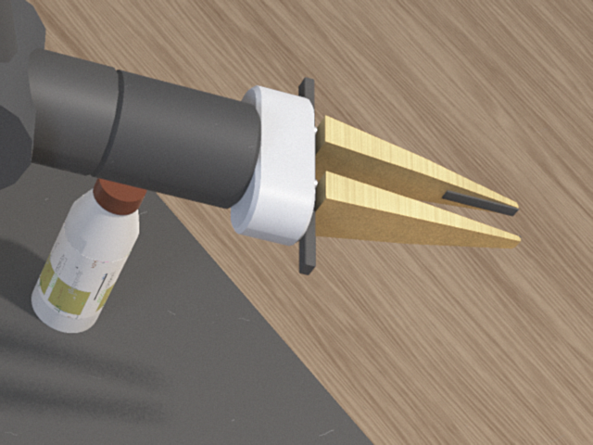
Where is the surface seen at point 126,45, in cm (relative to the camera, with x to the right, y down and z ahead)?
(-20.1, -20.8, 262.2)

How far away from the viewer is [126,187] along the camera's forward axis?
4.340 ft

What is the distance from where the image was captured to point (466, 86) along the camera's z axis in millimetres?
2805

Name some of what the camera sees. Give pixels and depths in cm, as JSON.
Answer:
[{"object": "bottle", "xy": [88, 256], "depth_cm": 134.2}]

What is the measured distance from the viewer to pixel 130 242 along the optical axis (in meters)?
1.344

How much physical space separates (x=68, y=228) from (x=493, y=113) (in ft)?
4.929

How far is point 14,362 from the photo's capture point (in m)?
1.363

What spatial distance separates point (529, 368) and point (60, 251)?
4.081 ft

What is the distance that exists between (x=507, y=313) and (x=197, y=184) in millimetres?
1481

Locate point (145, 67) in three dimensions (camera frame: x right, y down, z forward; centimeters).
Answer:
(-17.8, -18.2, 261.0)

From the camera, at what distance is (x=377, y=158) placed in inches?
45.79

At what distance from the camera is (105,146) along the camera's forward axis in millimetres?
1097

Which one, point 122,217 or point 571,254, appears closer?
point 122,217

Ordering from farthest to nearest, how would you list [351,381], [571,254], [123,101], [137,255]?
[571,254], [351,381], [137,255], [123,101]

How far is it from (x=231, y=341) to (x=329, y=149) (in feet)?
1.021

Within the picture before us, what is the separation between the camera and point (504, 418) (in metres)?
2.456

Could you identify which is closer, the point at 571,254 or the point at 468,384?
the point at 468,384

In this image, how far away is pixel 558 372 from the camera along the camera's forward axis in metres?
2.534
